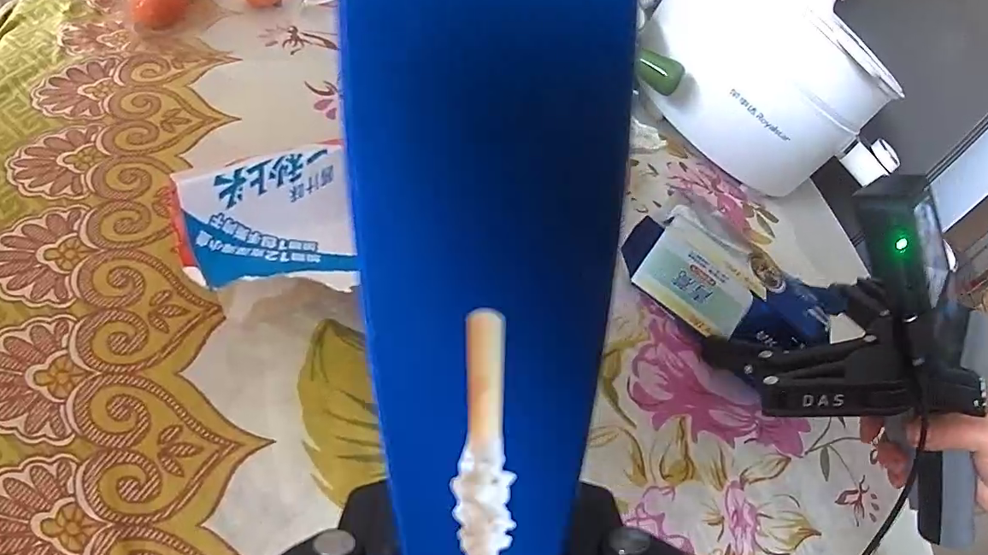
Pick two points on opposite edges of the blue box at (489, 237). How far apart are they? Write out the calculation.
Real size ≈ 2.4 cm
Edges: (352, 232), (617, 243)
Apparent size = sqrt((617 - 352)^2 + (243 - 232)^2) = 265 px
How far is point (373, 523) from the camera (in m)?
0.09
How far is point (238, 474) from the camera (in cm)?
17.4
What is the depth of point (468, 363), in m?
0.06
